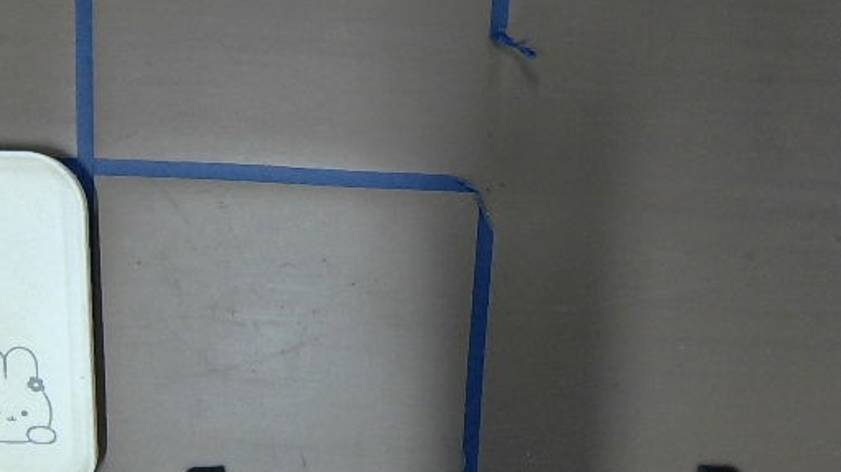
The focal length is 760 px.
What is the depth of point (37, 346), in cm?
47.0
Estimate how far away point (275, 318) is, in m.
0.468
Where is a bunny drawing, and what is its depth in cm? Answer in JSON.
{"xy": [7, 405], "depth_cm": 47.6}
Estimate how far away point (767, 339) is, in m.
0.467
